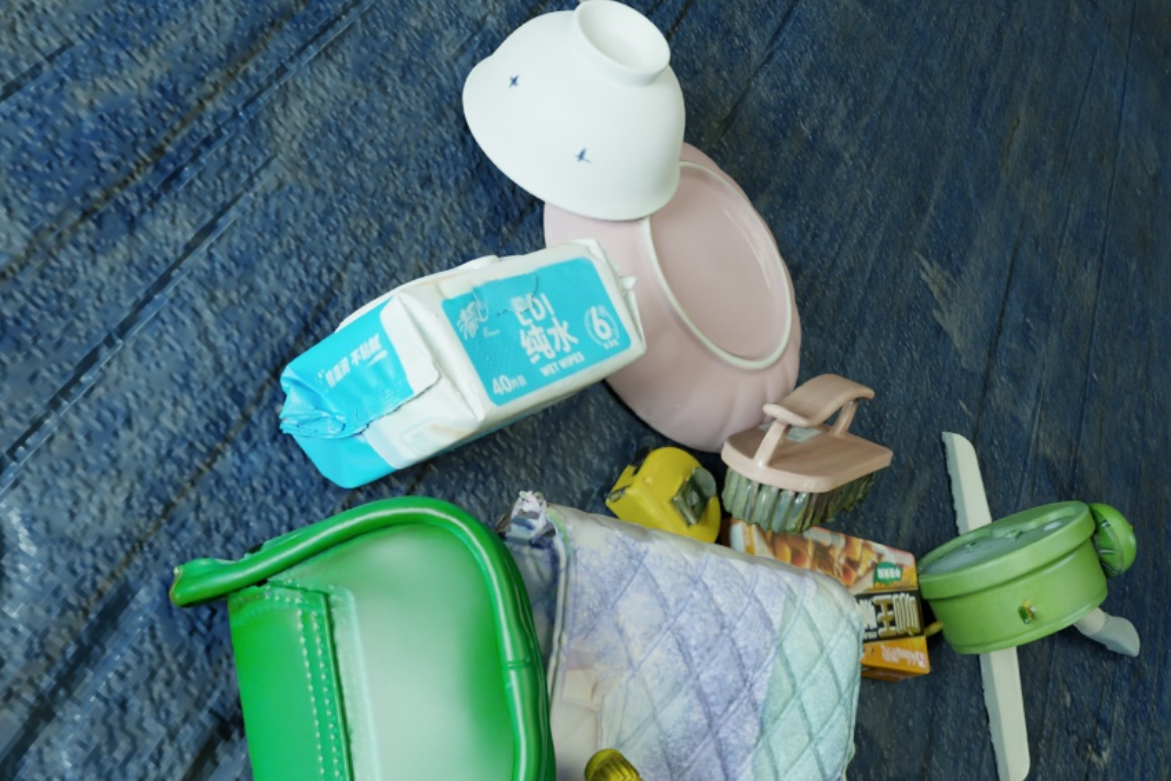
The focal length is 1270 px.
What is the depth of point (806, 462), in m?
0.627
